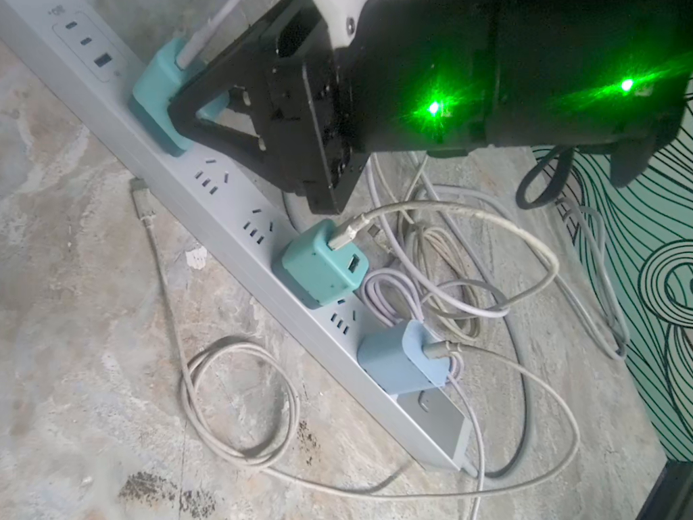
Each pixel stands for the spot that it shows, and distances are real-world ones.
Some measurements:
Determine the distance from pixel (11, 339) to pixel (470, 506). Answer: 36.1 cm
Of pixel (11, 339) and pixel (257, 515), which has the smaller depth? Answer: Pixel (11, 339)
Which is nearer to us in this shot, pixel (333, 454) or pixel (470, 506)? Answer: Pixel (333, 454)
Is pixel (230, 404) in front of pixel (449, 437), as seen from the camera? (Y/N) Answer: Y
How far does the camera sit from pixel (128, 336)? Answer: 24.9 cm
